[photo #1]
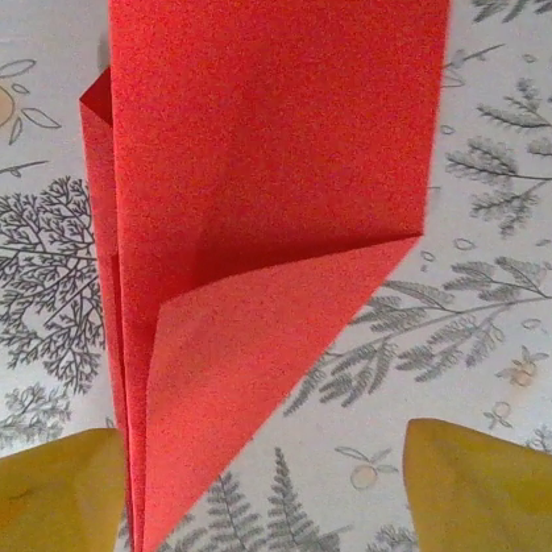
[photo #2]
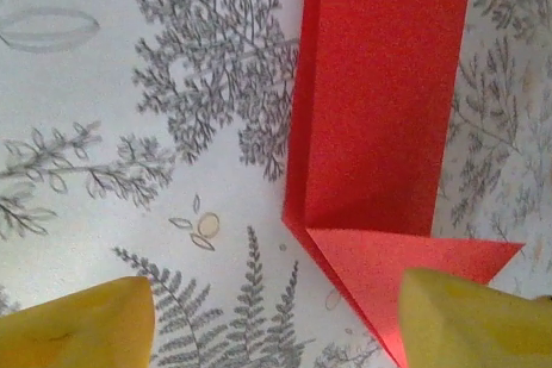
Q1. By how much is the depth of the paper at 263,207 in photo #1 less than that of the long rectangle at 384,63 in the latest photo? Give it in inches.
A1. 1.4 inches

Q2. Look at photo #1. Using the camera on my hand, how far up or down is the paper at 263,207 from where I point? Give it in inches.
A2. 1.0 inches up

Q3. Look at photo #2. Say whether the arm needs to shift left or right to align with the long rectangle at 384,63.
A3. right

